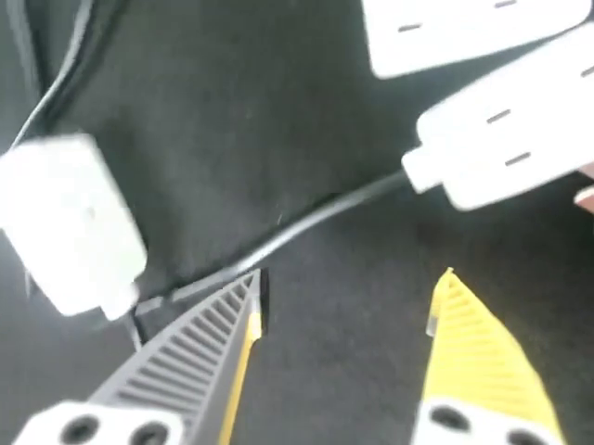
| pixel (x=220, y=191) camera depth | 136 mm |
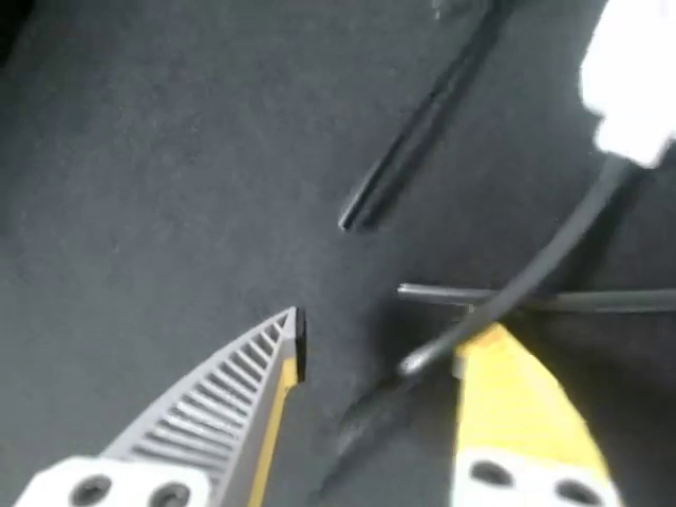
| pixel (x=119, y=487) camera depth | 70 mm |
